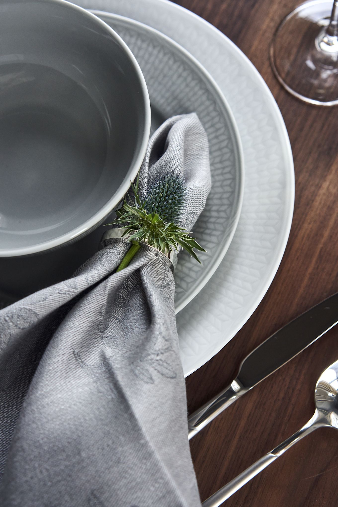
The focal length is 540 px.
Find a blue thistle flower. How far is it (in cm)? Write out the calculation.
Pixel: (166, 197)
Endpoints: (160, 216), (174, 172)
Size in pixels = sqrt((174 - 160)^2 + (216 - 172)^2) = 46 px
Physical size: about 2.3 cm
Depth = focal length * physical size / size in pixels = 540 * 2.3 / 46 = 27.0 cm
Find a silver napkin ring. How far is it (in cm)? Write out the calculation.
Pixel: (124, 239)
Endpoints: (106, 231), (176, 259)
Size in pixels = sqrt((176 - 106)^2 + (259 - 231)^2) = 75 px
Physical size: about 3.8 cm
Depth = focal length * physical size / size in pixels = 540 * 3.8 / 75 = 27.4 cm
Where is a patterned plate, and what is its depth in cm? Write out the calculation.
Pixel: (223, 141)
Endpoints: (164, 35), (219, 262)
Size in pixels = sqrt((219 - 164)^2 + (262 - 35)^2) = 234 px
Physical size: about 12.9 cm
Depth = focal length * physical size / size in pixels = 540 * 12.9 / 234 = 29.8 cm
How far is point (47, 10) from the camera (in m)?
0.282
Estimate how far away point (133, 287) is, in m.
0.270
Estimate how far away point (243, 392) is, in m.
0.309
